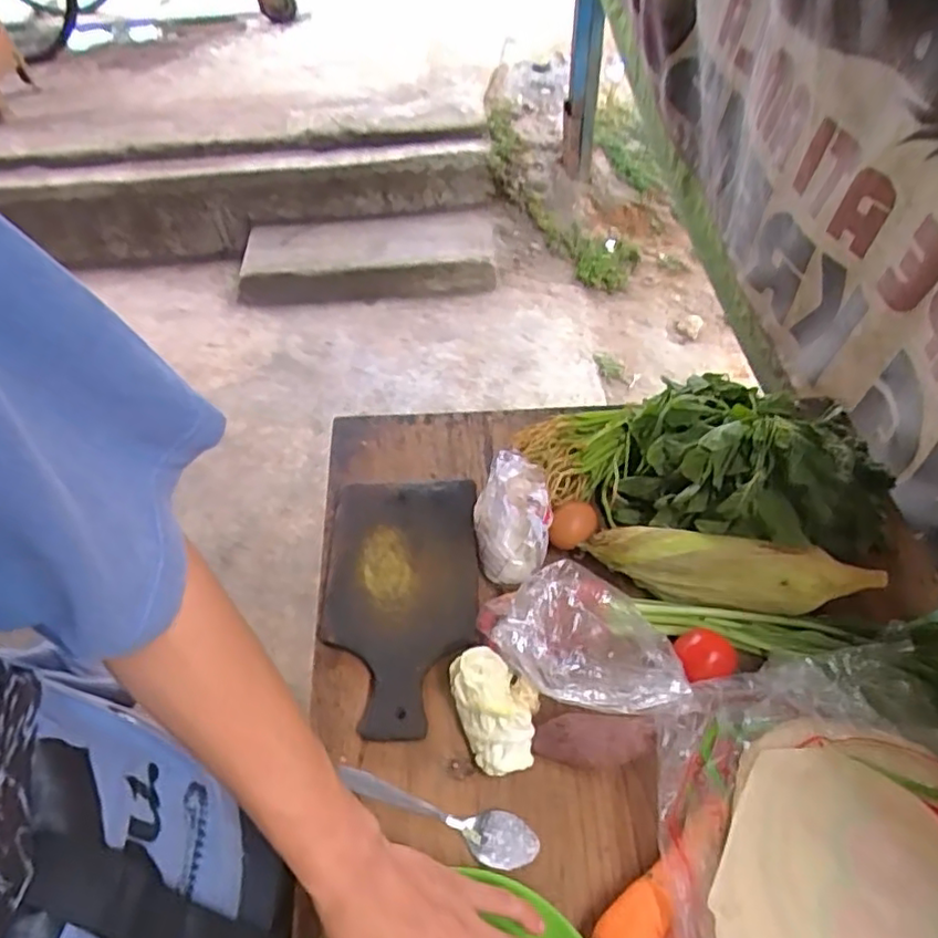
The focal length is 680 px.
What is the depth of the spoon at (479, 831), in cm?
51.1
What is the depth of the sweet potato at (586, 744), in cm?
53.4
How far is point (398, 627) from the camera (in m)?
0.609
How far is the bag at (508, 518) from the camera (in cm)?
61.2
